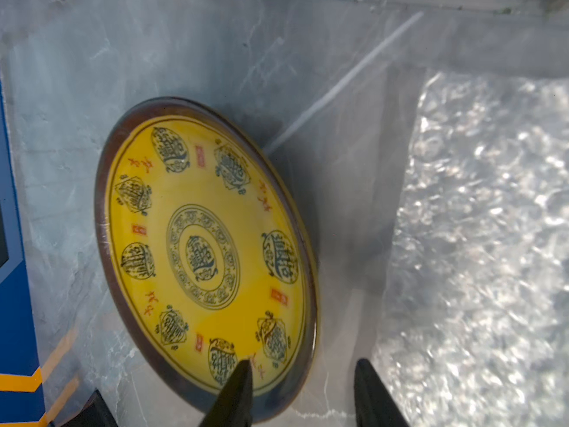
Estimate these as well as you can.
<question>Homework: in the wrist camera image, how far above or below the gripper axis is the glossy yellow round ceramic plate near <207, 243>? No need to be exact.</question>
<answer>up by 7 mm</answer>
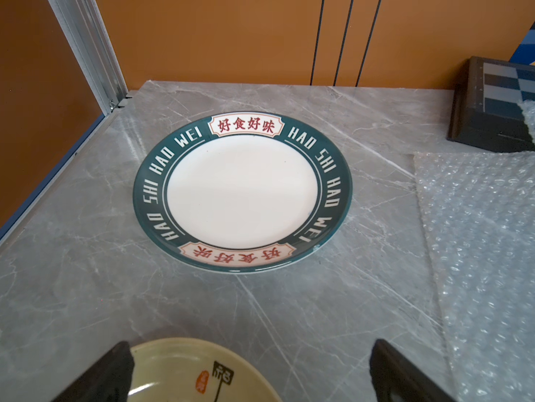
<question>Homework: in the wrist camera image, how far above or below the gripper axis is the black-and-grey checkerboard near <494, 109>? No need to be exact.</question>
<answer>up by 64 mm</answer>
